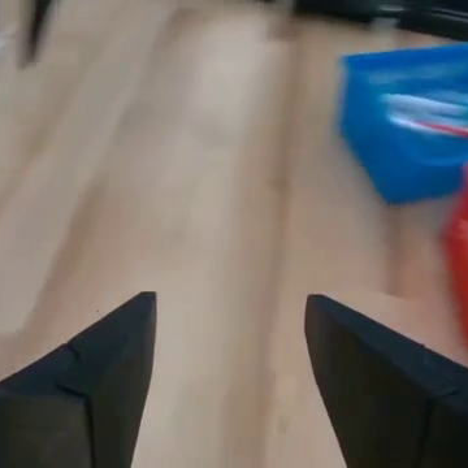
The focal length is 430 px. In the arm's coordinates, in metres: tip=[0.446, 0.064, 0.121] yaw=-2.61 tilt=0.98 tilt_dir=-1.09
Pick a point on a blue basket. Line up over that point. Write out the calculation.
Blue basket: at (443, 116)
Going straight down, the gripper lands at: (198, 424)
Offset right in the image ~ 0.172 m
Offset up in the image ~ 0.197 m
Image right, in the arm's axes = (cos(yaw), sin(yaw)) = (cos(-2.61), sin(-2.61)) = (-0.862, -0.507)
Image up, in the arm's axes = (-sin(yaw), cos(yaw)) = (0.507, -0.862)
Move = offset right * image right + offset up * image up = 0.172 * (-0.862, -0.507) + 0.197 * (0.507, -0.862) = (-0.048, -0.257) m
New position = tip + move = (0.446, 0.064) + (-0.048, -0.257) = (0.398, -0.193) m
Distance to move = sqrt((-0.048)**2 + (-0.257)**2) = 0.261 m
Lined up before moving (within 0.02 m)? 0.261 >= 0.02, so no
